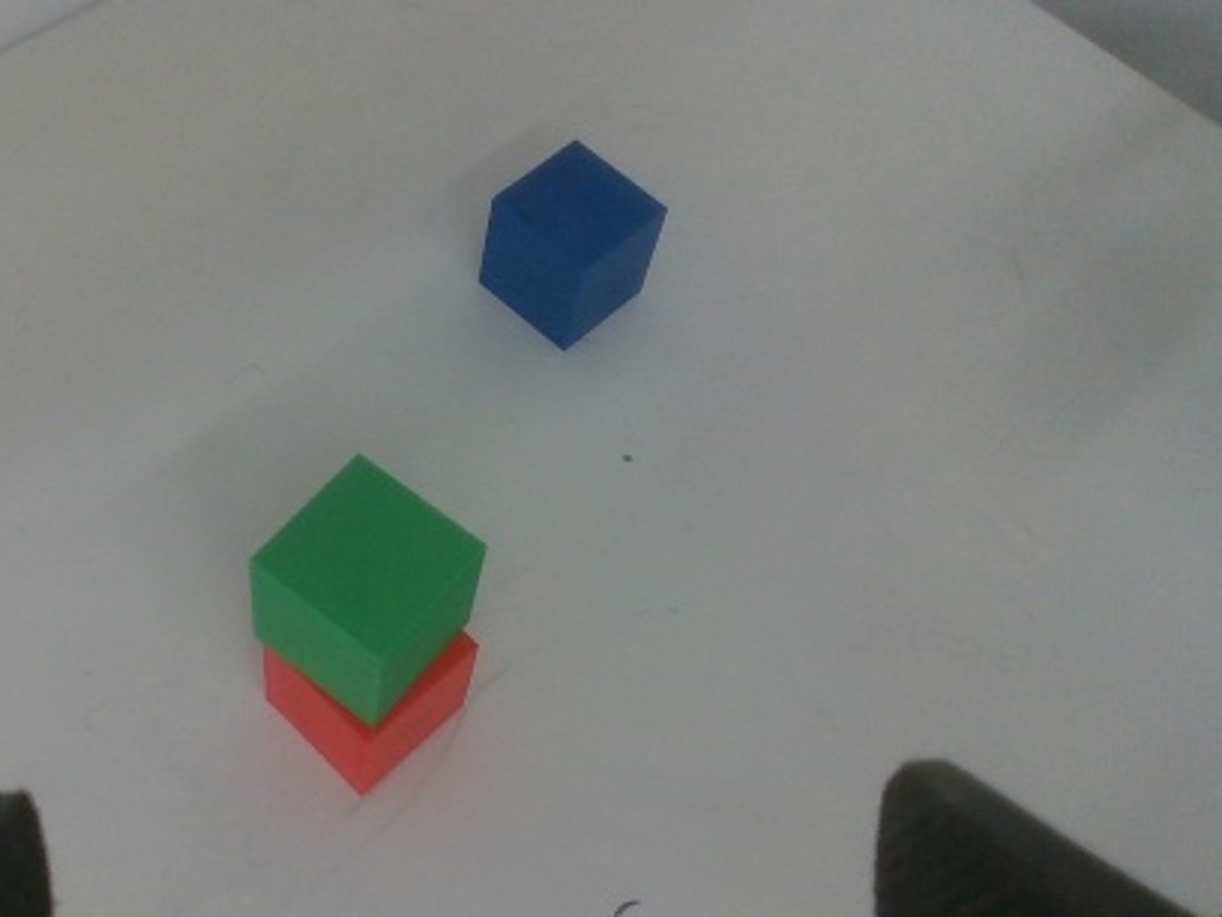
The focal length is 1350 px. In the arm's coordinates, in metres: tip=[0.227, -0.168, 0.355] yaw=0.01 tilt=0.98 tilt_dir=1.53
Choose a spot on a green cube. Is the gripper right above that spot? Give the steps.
Green cube: at (363, 573)
Where the gripper would land: below the picture
Gap right in the picture ≈ -0.009 m
Gap up in the picture ≈ 0.164 m
Picture right, in the arm's axes = (cos(yaw), sin(yaw)) = (cos(0.01), sin(0.01)) = (1.000, 0.010)
Picture up, in the arm's axes = (-sin(yaw), cos(yaw)) = (-0.010, 1.000)
Move = gap right · picture right + gap up · picture up = -0.009 · (1.000, 0.010) + 0.164 · (-0.010, 1.000) = (-0.011, 0.164) m
Target = tip + move = (0.227, -0.168) + (-0.011, 0.164) = (0.216, -0.004) m
Distance to move = √((-0.011)² + 0.164²) = 0.164 m
Lined up (within 0.02 m)? 0.164 ≥ 0.02, so no
